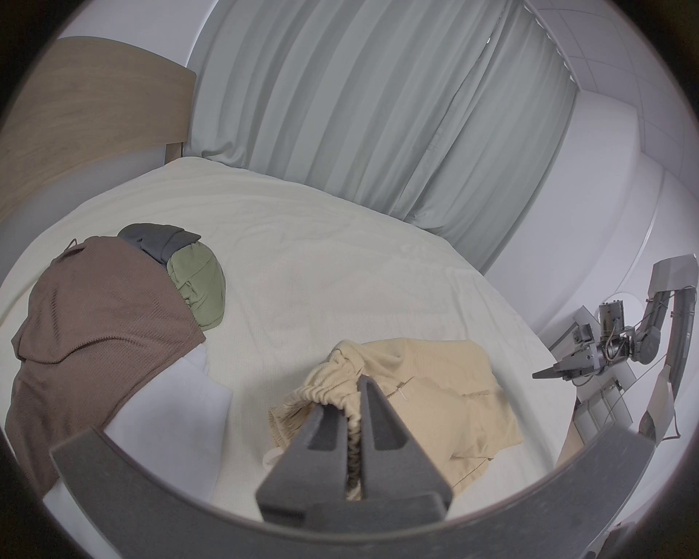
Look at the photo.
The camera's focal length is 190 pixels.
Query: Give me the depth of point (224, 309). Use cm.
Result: 24.2 centimeters.
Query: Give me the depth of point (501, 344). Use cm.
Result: 46.8 centimeters.
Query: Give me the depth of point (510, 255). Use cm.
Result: 154.7 centimeters.
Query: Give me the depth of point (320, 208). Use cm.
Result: 76.7 centimeters.
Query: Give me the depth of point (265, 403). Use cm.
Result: 17.4 centimeters.
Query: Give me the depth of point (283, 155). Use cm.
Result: 91.6 centimeters.
